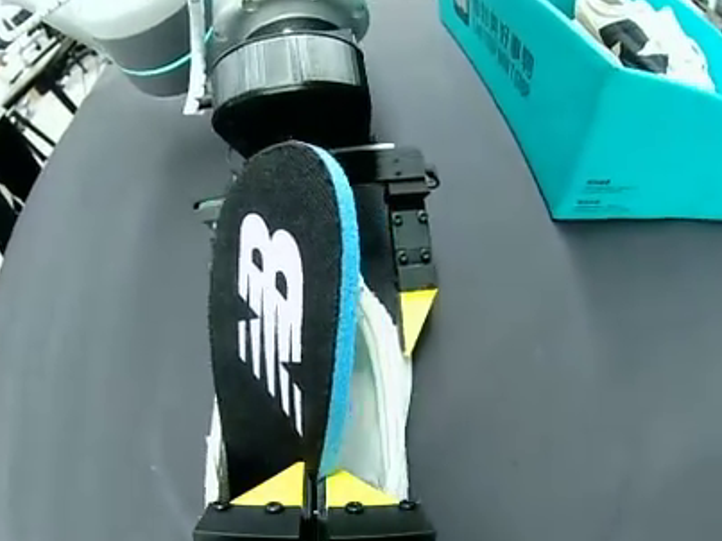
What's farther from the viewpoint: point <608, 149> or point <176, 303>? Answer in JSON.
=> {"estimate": "point <176, 303>"}
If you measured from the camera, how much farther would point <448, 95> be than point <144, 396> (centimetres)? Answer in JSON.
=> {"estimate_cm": 10.7}
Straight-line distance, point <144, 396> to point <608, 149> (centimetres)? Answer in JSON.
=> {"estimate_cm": 36.1}
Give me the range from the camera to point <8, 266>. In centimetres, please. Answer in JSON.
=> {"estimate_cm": 35.6}
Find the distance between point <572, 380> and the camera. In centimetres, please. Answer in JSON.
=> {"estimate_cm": 20.3}
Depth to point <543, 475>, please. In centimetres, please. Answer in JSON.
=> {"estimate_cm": 17.9}
